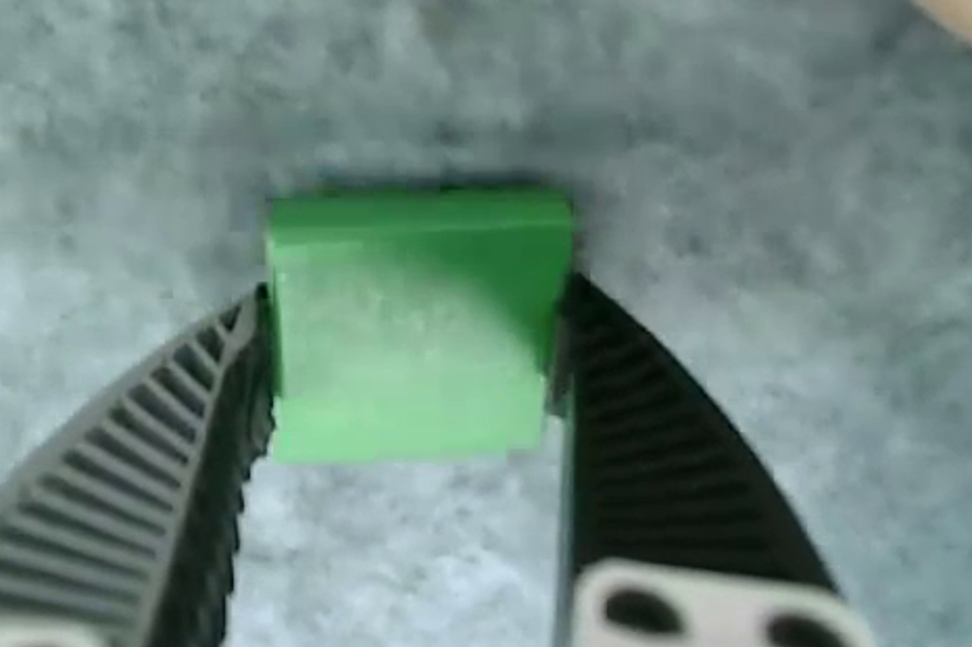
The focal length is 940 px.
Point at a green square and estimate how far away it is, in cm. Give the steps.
Pixel: (420, 320)
Edges: (275, 326), (558, 321)
Span in the image = √((558 - 275)² + (326 - 321)²) = 283 px
Real span ≈ 3.5 cm
Depth = focal length × real span / span in the image = 940 × 3.5 / 283 = 11.6 cm
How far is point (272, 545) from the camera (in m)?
0.14
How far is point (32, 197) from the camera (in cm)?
11.4
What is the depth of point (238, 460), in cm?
10.7
